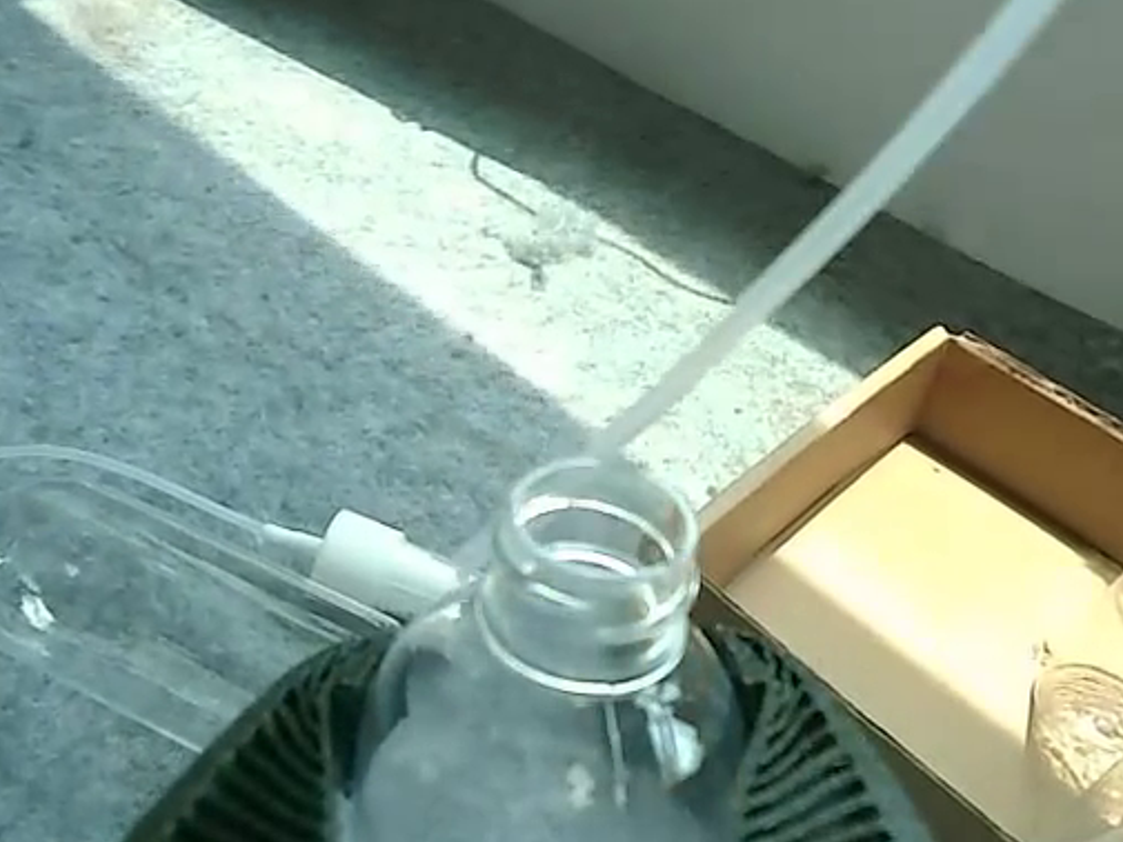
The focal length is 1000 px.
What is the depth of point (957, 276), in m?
0.438
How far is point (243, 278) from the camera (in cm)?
34.4
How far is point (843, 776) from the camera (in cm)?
9.5
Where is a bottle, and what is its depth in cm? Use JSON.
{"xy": [541, 825], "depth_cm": 10.7}
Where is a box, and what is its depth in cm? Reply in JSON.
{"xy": [941, 532], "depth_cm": 31.3}
